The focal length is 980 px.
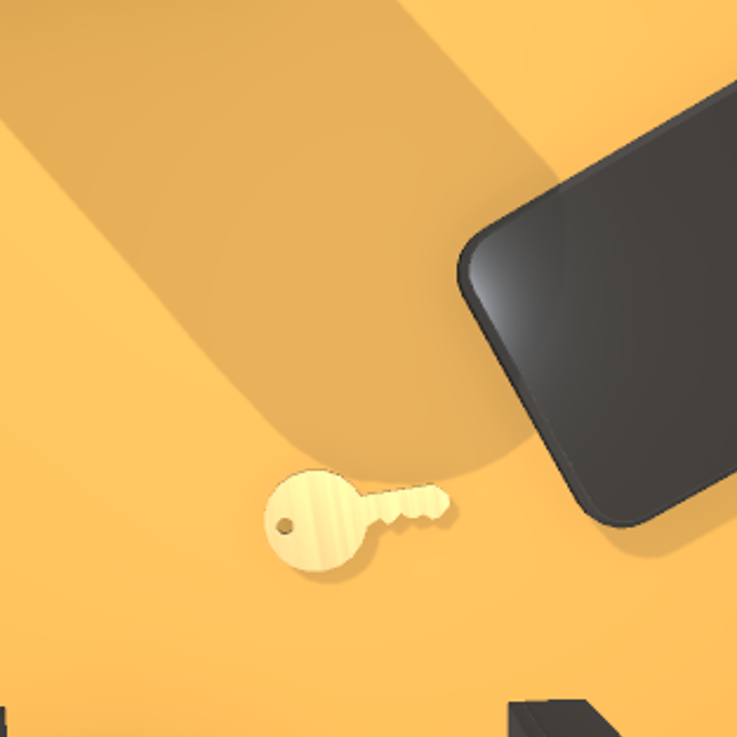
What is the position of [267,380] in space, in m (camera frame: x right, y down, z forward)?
(-0.024, 0.003, 0.228)

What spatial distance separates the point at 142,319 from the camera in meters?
0.226

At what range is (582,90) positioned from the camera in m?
0.231

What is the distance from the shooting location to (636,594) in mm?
234

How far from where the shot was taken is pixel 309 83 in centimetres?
22.8

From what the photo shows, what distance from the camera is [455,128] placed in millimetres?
230

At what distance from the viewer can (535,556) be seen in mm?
233

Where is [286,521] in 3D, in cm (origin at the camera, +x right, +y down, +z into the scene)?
(-2.0, 3.6, 22.9)

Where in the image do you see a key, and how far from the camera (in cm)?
(337, 516), 22.7 cm

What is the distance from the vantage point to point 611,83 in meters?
0.232

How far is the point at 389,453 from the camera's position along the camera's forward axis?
23.0 cm
